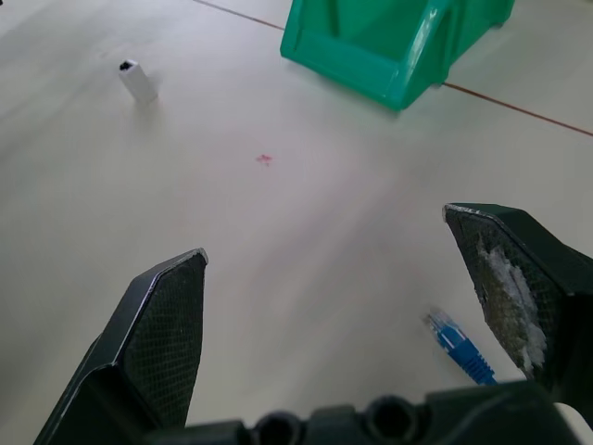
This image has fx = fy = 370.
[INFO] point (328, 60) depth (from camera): 10.6 inches
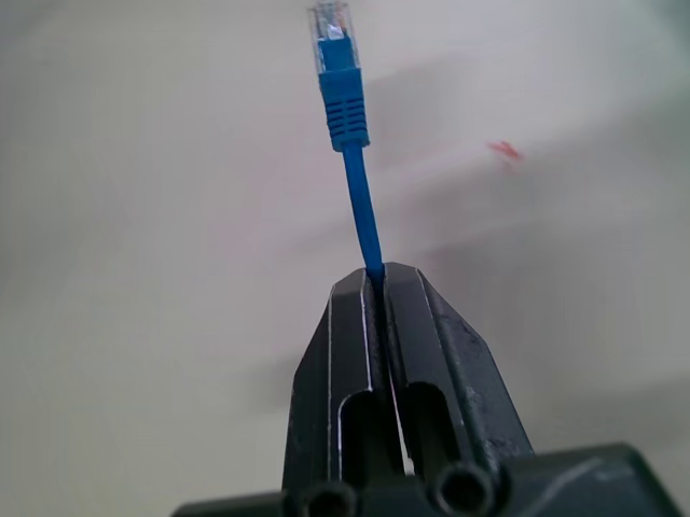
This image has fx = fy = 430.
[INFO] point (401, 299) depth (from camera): 3.1 inches
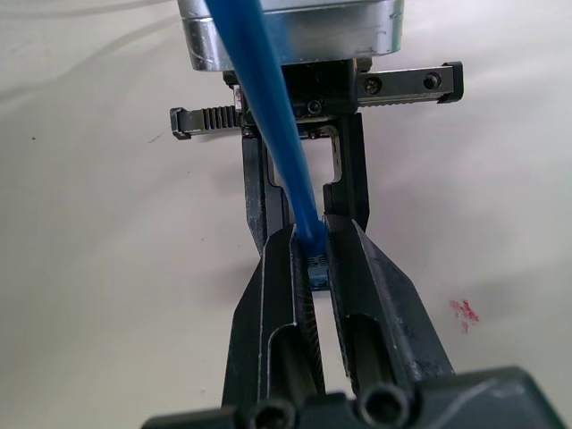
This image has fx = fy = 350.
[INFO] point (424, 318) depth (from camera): 2.6 inches
